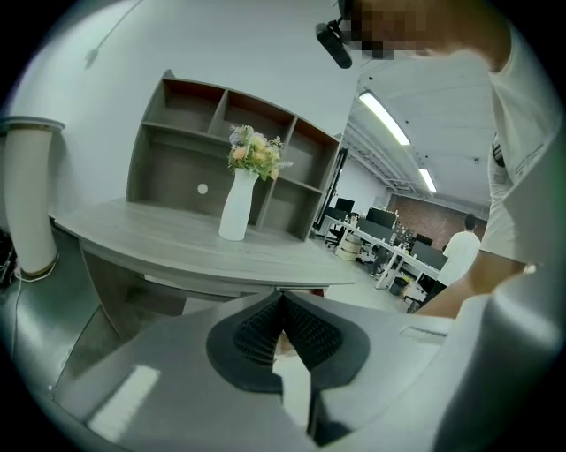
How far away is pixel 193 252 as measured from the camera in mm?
290

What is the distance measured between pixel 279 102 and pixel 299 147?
25.5 cm

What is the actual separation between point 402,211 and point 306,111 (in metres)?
4.89

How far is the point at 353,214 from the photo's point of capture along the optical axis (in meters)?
3.08

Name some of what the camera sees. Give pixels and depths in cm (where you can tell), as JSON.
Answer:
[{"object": "white vase", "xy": [233, 207], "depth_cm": 40.3}, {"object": "pale column", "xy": [32, 203]}]

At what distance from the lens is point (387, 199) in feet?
13.29

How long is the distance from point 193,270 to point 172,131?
1.863 feet

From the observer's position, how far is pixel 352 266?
249.3 centimetres

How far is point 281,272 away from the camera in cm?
34.7

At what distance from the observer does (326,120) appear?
61.9cm

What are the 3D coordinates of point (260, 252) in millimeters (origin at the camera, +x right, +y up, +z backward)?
(-65, -87, -413)

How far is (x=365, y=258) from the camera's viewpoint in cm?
319.1

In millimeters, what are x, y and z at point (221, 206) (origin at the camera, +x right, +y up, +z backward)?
(-288, 95, -610)

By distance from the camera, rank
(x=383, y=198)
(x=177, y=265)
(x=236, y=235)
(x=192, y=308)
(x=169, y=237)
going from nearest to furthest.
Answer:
(x=177, y=265) < (x=169, y=237) < (x=236, y=235) < (x=192, y=308) < (x=383, y=198)

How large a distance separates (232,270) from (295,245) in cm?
34.6

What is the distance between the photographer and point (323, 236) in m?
3.94

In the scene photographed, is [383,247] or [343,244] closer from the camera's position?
[383,247]
